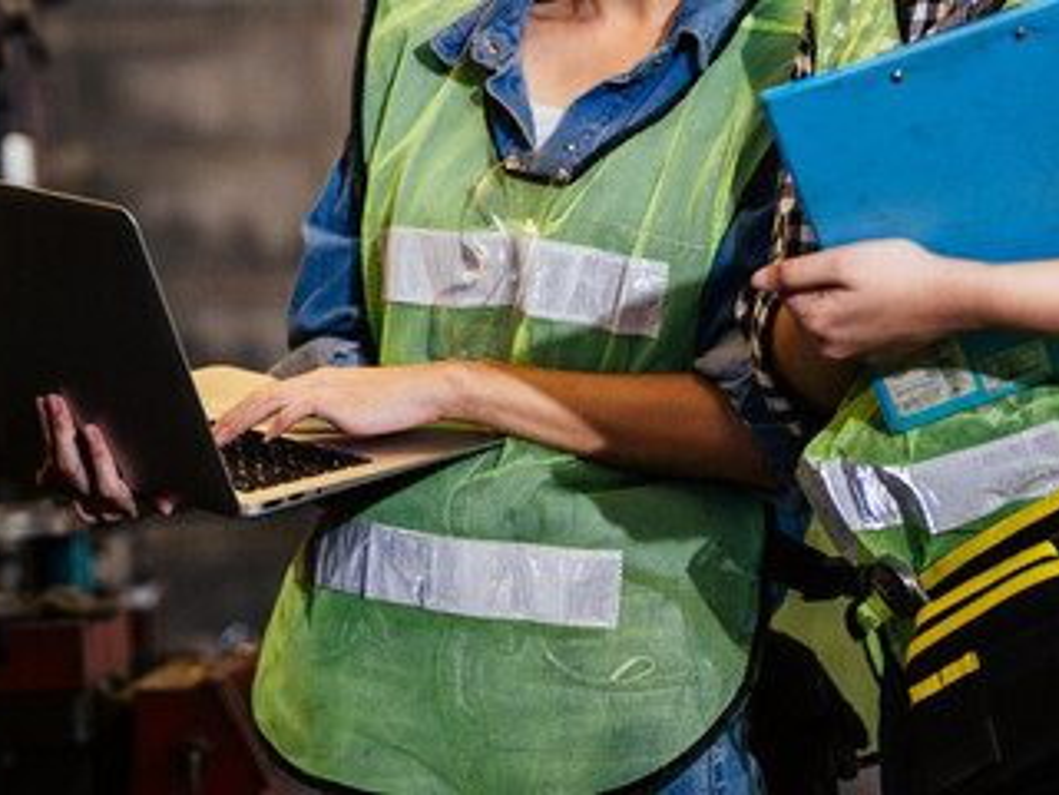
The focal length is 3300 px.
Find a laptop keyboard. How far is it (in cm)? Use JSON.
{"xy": [279, 462], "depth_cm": 235.6}
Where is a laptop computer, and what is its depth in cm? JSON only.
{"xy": [87, 346], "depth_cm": 222.5}
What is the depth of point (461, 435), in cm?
241.9
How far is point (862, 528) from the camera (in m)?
2.162
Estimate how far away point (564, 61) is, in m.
2.467
